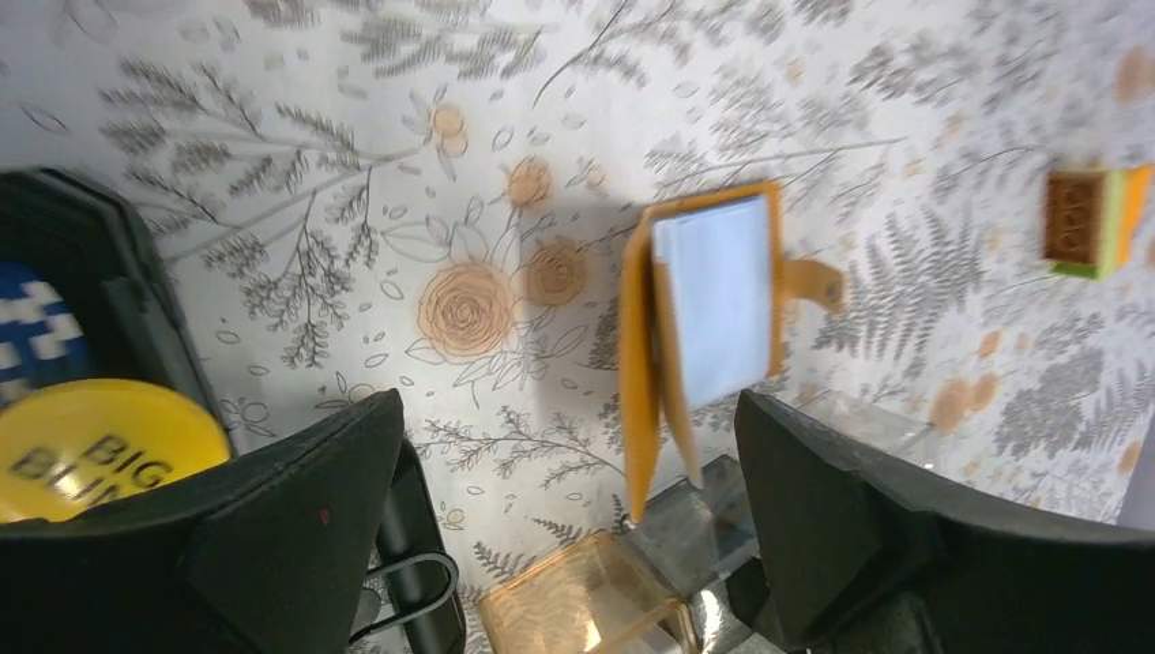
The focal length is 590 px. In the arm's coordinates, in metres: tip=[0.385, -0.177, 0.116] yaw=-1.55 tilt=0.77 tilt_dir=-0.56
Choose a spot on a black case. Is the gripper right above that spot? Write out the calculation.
Black case: at (68, 232)
Spot straight below the gripper: (458, 325)
Gap right in the image ≈ -0.104 m
Gap up in the image ≈ 0.044 m
Image right, in the arm's axes = (cos(yaw), sin(yaw)) = (cos(-1.55), sin(-1.55)) = (0.021, -1.000)
Image up, in the arm's axes = (-sin(yaw), cos(yaw)) = (1.000, 0.021)
Move = gap right × image right + gap up × image up = -0.104 × (0.021, -1.000) + 0.044 × (1.000, 0.021) = (0.042, 0.105) m
Goal = tip + move = (0.385, -0.177) + (0.042, 0.105) = (0.427, -0.072) m
Distance to move = √(0.042² + 0.105²) = 0.113 m
Lined up (within 0.02 m)? 0.113 ≥ 0.02, so no
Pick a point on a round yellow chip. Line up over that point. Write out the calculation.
Round yellow chip: at (96, 425)
Spot straight below the gripper: (458, 325)
Gap right in the image ≈ -0.104 m
Gap up in the image ≈ 0.000 m
Image right, in the arm's axes = (cos(yaw), sin(yaw)) = (cos(-1.55), sin(-1.55)) = (0.021, -1.000)
Image up, in the arm's axes = (-sin(yaw), cos(yaw)) = (1.000, 0.021)
Move = gap right × image right + gap up × image up = -0.104 × (0.021, -1.000) + 0.000 × (1.000, 0.021) = (-0.002, 0.104) m
Goal = tip + move = (0.385, -0.177) + (-0.002, 0.104) = (0.383, -0.073) m
Distance to move = √((-0.002)² + 0.104²) = 0.104 m
Lined up before the move (within 0.02 m)? 0.104 ≥ 0.02, so no
